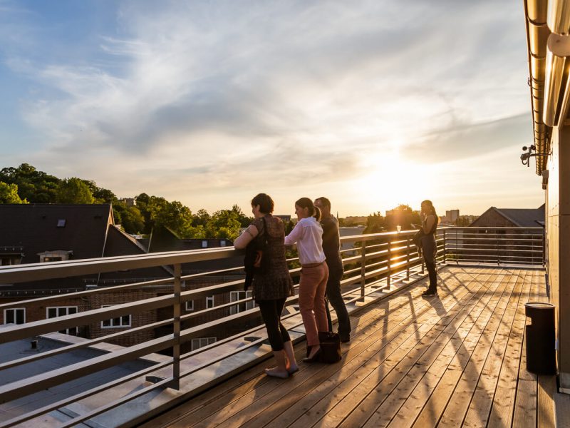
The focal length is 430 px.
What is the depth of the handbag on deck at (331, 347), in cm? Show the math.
Edges: (330, 331), (330, 363)
Real size ~ 32.4 cm
Apparent size = 363 - 331 = 32 px
Distance = focal length * real size / apparent size = 430 * 32.4 / 32 = 435.4 cm
